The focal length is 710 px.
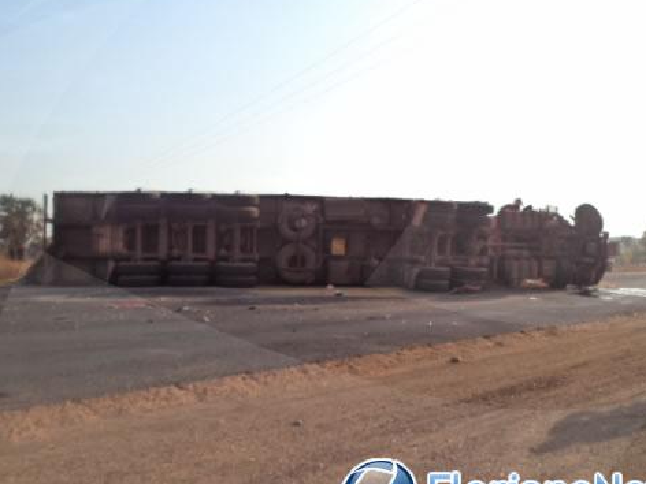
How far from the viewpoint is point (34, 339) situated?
11.1 metres

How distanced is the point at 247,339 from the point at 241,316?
310 centimetres

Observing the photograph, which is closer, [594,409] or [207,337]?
[594,409]

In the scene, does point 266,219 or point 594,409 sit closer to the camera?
point 594,409

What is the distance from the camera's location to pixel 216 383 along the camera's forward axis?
8.96 m

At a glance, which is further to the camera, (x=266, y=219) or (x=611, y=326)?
(x=266, y=219)

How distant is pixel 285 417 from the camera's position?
7558 mm

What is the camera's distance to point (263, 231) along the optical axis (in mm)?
25677

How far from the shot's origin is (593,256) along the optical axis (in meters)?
31.8

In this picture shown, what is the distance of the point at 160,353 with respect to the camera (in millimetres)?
10545

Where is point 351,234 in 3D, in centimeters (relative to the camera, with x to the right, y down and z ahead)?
(103, -28, 2630)

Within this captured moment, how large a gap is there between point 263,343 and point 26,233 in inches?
792

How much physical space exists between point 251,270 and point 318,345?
37.8 feet

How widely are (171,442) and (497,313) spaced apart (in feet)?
43.6

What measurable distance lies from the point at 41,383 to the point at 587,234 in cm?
2805

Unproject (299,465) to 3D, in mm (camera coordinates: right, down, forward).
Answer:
(-203, 1888, 5974)

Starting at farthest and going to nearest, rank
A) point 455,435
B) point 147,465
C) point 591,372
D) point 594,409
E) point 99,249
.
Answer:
point 99,249 → point 591,372 → point 594,409 → point 455,435 → point 147,465

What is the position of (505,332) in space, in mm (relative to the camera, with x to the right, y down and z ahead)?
(3823, 1909, 15014)

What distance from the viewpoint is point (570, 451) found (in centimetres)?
663

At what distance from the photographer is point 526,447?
265 inches

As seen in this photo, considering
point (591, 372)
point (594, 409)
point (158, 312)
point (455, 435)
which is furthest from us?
point (158, 312)

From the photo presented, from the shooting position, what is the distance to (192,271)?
2288 cm

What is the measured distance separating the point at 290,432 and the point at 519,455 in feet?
7.05
